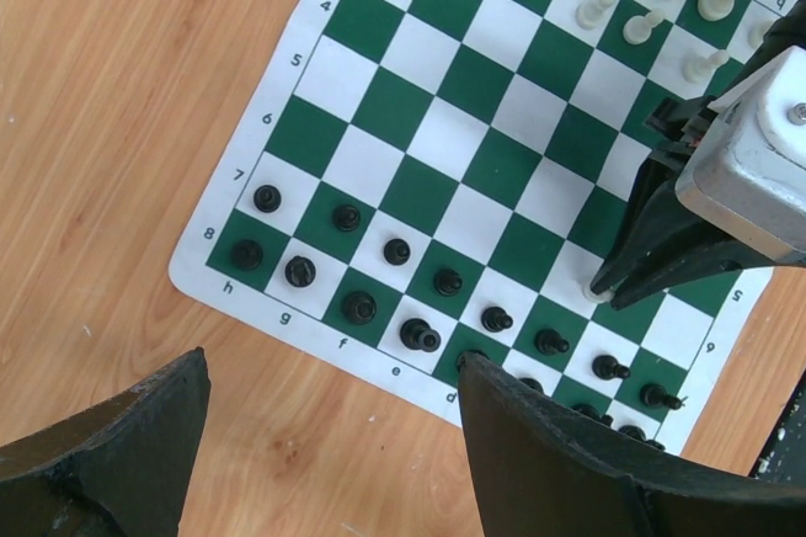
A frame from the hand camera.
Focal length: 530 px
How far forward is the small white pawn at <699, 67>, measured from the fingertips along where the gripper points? 23.5 cm.
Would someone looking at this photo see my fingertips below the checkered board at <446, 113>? Yep.
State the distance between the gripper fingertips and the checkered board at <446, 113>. 21.8 cm.
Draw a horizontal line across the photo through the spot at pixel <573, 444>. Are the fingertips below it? Nope.
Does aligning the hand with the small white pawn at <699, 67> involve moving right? Yep.
